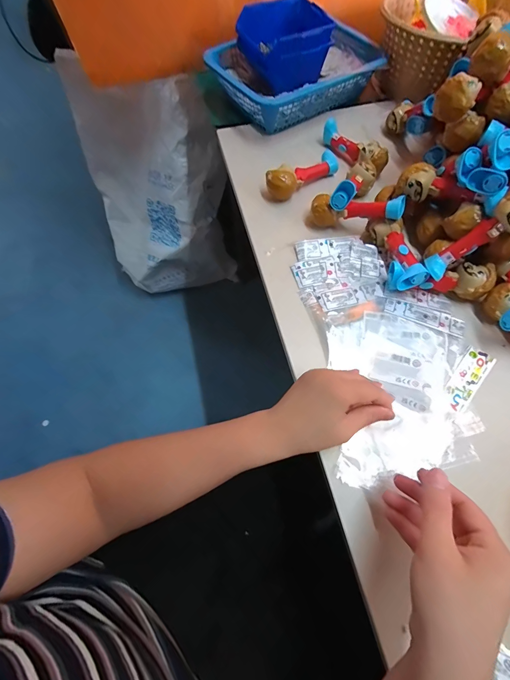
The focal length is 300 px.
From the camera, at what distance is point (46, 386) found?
5.127 feet

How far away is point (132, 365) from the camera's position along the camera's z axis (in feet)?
5.544

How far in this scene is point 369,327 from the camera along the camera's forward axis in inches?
15.08

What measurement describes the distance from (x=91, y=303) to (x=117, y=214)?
807mm

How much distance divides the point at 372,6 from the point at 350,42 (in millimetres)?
96

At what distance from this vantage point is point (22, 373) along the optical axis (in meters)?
1.506

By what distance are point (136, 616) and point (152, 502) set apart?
98 millimetres

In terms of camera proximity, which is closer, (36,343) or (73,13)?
(73,13)

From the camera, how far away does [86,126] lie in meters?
0.898

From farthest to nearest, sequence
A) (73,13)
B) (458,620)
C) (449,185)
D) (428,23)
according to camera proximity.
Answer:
(73,13) > (428,23) > (449,185) > (458,620)

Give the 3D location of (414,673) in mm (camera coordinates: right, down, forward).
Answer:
(105, 219, 202)

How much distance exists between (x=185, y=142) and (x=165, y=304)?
0.760 m

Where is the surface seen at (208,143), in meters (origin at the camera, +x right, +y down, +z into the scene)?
(-0.120, -0.514, 0.792)

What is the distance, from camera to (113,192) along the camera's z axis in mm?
1009

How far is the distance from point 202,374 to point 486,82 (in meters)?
1.165

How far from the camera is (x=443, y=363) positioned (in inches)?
14.31

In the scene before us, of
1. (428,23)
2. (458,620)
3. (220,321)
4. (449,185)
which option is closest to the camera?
(458,620)

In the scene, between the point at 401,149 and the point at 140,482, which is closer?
the point at 140,482

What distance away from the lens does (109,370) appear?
167.5cm

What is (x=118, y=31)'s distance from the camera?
69.0cm

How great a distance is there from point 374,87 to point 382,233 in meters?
0.426

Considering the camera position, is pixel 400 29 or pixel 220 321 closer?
pixel 400 29

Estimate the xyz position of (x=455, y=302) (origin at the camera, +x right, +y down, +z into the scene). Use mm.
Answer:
(268, -51, 401)
